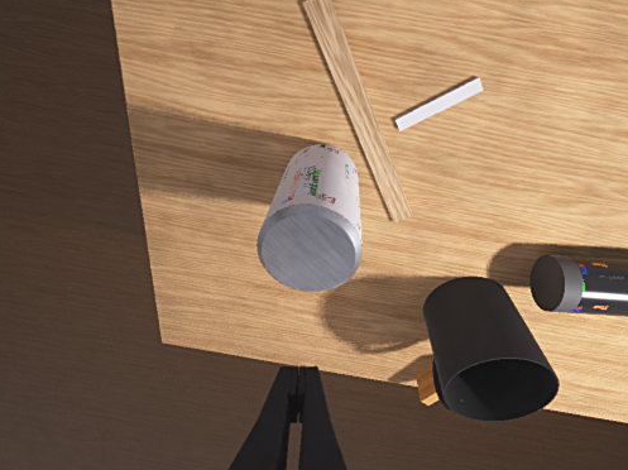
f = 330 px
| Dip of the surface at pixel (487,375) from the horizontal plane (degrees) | 90 |
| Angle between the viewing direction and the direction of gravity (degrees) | 33 |
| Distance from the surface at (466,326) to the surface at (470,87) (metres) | 0.20 |
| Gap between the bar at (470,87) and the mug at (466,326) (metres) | 0.17 |
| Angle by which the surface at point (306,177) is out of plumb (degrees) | 0 |
